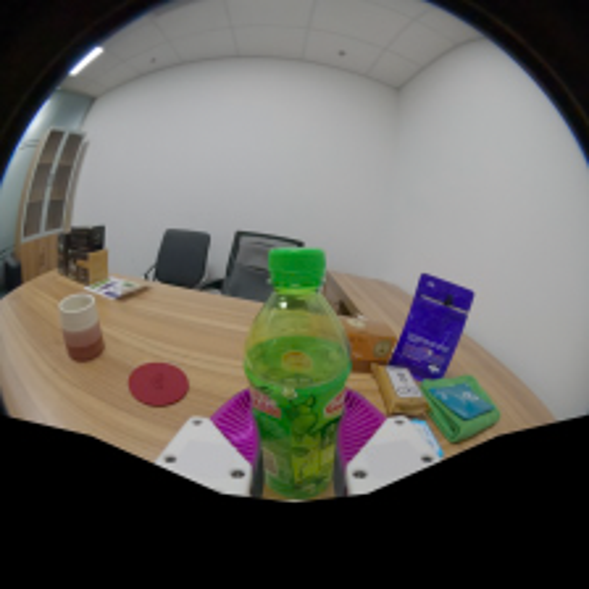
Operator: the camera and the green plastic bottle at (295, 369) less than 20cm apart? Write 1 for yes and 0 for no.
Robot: 1
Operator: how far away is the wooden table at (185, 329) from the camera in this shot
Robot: About 40.0cm
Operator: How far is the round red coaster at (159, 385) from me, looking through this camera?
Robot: About 24.2cm
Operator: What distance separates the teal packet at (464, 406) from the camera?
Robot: About 24.1cm
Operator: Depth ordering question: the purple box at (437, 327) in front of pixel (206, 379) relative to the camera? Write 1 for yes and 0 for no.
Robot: 0
